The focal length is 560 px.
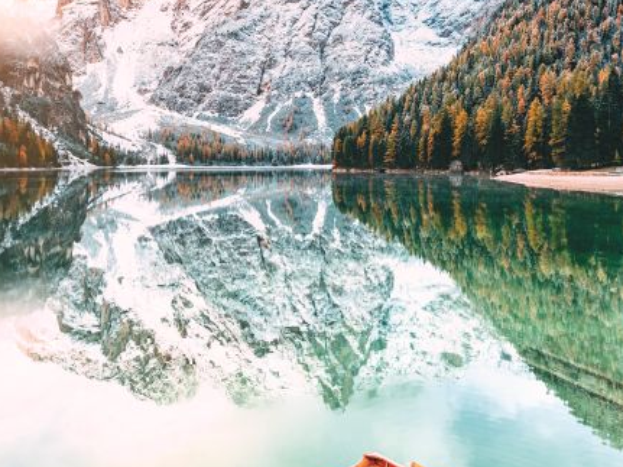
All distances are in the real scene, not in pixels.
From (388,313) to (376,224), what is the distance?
27.6 metres

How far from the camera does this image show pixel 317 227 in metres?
53.0

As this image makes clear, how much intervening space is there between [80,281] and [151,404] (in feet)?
56.1

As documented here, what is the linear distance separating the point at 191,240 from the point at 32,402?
29.8 m

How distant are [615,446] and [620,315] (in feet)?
33.0

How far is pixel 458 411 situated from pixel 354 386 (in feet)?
11.6

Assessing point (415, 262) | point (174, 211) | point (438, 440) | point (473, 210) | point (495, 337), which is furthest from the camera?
point (174, 211)

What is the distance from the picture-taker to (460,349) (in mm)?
19894

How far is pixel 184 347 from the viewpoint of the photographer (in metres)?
21.7

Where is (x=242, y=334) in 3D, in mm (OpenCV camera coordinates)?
(-2654, 3950, 23149)

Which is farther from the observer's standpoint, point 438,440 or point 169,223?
point 169,223

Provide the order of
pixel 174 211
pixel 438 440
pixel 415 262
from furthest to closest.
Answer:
pixel 174 211 > pixel 415 262 > pixel 438 440

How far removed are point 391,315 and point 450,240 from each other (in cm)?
1791

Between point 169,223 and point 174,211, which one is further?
point 174,211

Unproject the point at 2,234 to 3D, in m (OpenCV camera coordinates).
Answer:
(-24.85, -0.13, 48.02)

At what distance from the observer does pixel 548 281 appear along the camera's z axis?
89.8 feet

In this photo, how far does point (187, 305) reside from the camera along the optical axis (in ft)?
91.0

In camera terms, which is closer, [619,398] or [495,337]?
[619,398]

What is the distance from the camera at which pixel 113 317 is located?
2553 centimetres

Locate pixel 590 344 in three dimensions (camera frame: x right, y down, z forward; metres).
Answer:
(9.69, 3.82, 18.90)

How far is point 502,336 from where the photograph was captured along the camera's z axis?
68.2 feet

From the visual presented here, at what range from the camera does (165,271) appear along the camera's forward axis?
116 ft

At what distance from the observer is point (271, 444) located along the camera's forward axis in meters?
14.5
